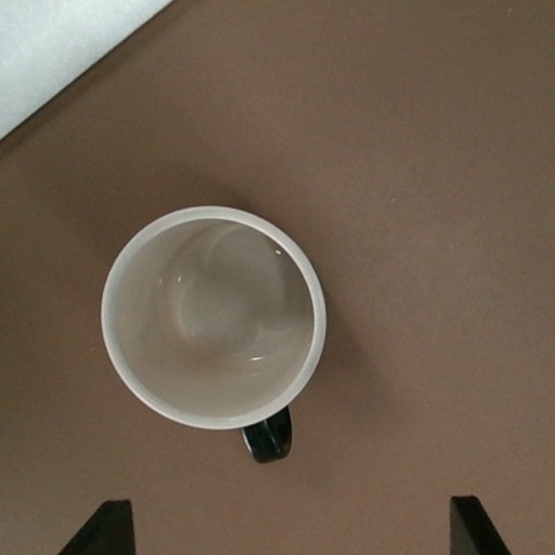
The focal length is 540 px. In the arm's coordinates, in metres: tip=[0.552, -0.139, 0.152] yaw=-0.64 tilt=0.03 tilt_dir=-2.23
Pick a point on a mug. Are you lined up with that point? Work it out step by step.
Mug: at (216, 317)
Going straight down, the gripper lands at: (308, 371)
Error right in the image ~ -0.053 m
Error up in the image ~ 0.033 m
Image right, in the arm's axes = (cos(yaw), sin(yaw)) = (cos(-0.64), sin(-0.64)) = (0.802, -0.597)
Image up, in the arm's axes = (-sin(yaw), cos(yaw)) = (0.597, 0.802)
Move = error right * image right + error up * image up = -0.053 * (0.802, -0.597) + 0.033 * (0.597, 0.802) = (-0.023, 0.058) m
Goal = tip + move = (0.552, -0.139) + (-0.023, 0.058) = (0.529, -0.081) m
Distance to move = sqrt((-0.023)**2 + 0.058**2) = 0.062 m
Lined up (within 0.02 m)? 0.062 >= 0.02, so no
